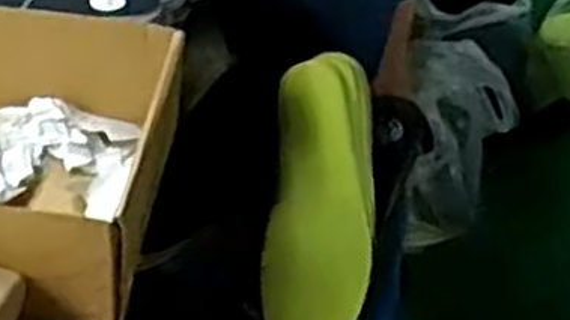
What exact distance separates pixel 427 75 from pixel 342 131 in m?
0.752

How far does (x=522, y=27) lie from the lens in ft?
6.312

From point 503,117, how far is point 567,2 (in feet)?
0.854

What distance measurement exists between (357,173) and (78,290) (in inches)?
17.48

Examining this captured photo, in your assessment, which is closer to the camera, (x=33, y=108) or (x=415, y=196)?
(x=33, y=108)

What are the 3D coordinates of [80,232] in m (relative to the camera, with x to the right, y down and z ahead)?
(-0.121, 0.043, 0.605)

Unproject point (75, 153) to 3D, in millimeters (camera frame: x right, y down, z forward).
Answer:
(-158, -4, 766)

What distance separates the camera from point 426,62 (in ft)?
5.714

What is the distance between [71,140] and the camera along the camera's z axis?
30.33 inches

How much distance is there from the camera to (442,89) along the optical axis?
1.757m

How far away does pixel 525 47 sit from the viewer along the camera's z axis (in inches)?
76.16

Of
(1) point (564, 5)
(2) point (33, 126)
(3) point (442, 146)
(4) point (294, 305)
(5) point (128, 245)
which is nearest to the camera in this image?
(5) point (128, 245)

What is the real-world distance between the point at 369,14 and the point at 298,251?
0.309m

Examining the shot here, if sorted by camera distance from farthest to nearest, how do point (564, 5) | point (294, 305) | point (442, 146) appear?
point (564, 5) > point (442, 146) > point (294, 305)

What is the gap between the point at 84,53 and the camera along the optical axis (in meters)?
0.784

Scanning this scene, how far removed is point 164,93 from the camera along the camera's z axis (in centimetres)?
69.9

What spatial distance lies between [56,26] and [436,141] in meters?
0.983

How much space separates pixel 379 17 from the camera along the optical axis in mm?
1153

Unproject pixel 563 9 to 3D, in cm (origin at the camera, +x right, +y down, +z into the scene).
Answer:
(50.2, -27.3, 189.8)

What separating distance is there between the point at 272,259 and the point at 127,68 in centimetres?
27.7

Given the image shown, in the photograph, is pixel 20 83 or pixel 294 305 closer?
pixel 20 83

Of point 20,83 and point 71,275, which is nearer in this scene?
point 71,275

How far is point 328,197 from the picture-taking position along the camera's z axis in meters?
0.998
